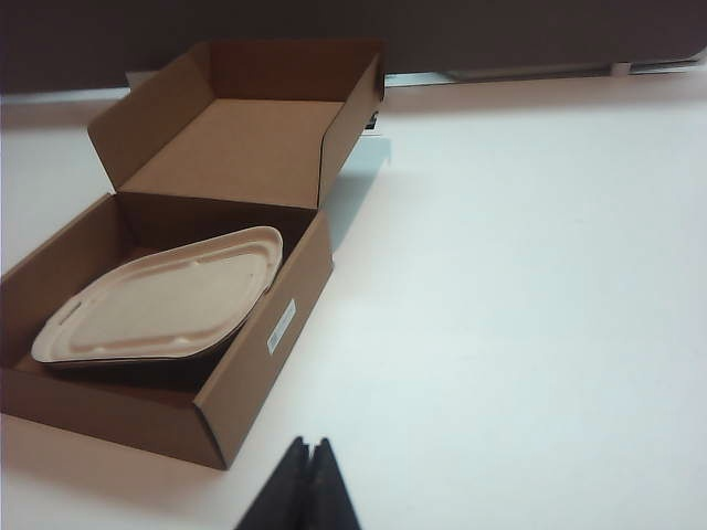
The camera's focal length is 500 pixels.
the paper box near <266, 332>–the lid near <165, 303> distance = 10.0 centimetres
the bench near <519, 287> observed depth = 39.0 centimetres
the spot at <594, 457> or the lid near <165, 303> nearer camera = the spot at <594, 457>
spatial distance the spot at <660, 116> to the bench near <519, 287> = 35.4 centimetres
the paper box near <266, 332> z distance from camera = 31.6 centimetres
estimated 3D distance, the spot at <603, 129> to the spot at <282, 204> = 39.5 centimetres
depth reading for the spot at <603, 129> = 57.3 centimetres
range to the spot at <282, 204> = 39.9 centimetres
